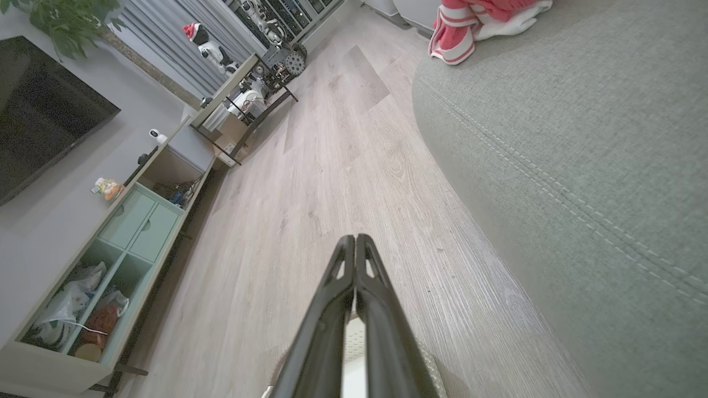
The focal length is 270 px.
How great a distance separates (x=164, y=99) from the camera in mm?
2801

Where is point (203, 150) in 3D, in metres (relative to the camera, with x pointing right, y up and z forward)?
(-1.250, 0.405, 2.299)

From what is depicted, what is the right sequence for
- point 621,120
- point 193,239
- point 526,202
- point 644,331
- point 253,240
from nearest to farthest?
point 644,331, point 621,120, point 526,202, point 253,240, point 193,239

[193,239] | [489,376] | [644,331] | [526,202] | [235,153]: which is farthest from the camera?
[235,153]

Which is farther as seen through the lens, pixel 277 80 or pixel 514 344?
pixel 277 80

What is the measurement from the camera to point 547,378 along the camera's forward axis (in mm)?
398

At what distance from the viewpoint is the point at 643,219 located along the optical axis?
15.0 centimetres

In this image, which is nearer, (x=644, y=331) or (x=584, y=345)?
(x=644, y=331)

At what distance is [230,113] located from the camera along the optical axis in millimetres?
2391

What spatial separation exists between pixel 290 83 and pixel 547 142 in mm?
3236

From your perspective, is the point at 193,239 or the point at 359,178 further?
the point at 193,239

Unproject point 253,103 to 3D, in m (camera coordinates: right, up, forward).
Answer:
(-1.027, 0.991, 2.845)

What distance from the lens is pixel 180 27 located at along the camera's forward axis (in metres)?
3.06

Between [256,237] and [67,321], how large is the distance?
87.8 centimetres

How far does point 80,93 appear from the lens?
2.07m

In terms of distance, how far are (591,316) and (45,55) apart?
3.38m

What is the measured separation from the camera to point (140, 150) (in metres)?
2.27

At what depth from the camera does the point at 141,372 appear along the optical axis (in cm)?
125.0

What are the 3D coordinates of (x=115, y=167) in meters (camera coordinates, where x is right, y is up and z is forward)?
(-1.758, 0.238, 2.013)

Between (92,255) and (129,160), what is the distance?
106.2 centimetres

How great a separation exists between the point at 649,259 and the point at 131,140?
2.94m

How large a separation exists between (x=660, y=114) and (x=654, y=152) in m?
0.03

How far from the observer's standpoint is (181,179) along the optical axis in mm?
2221
